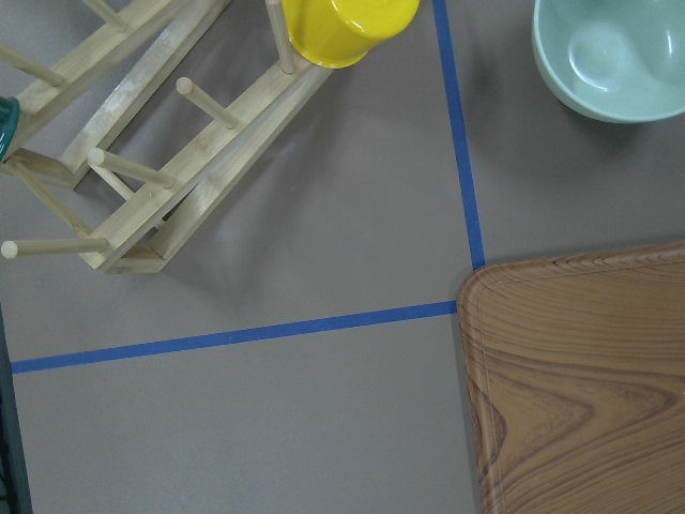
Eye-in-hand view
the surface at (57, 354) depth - 42.3 centimeters
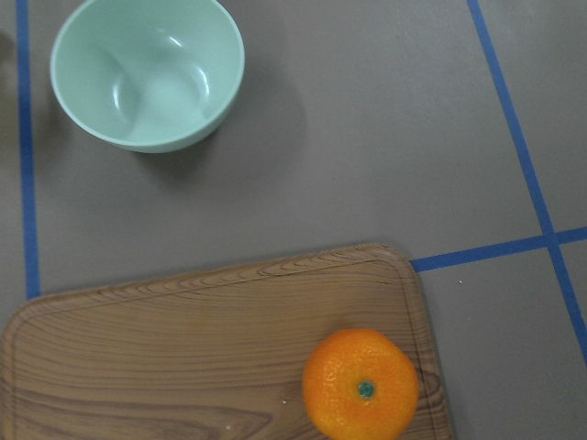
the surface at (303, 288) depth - 31.7 centimeters
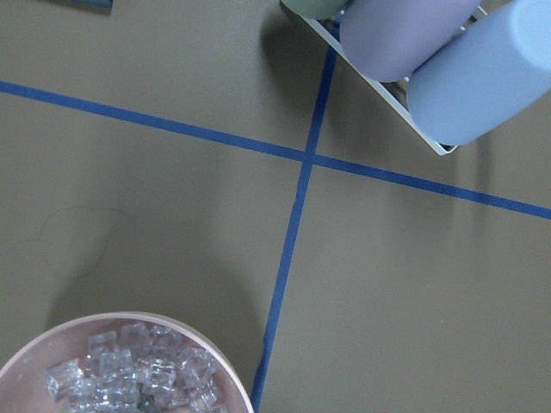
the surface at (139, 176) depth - 37.7 centimeters
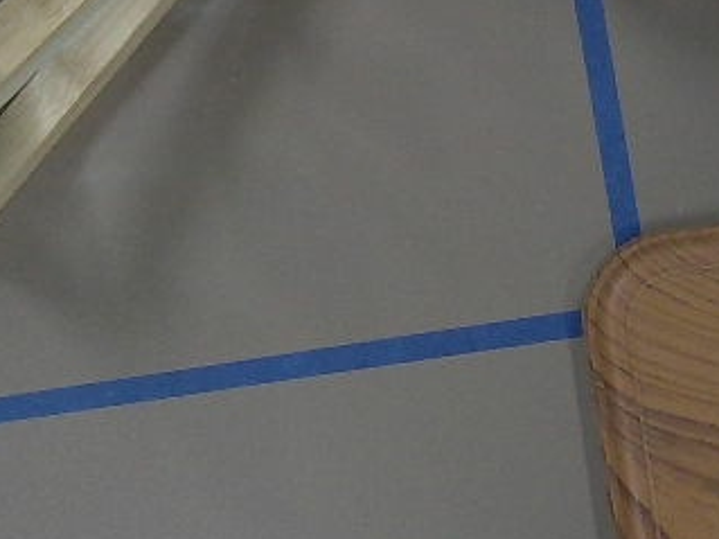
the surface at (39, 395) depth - 41.4 centimeters
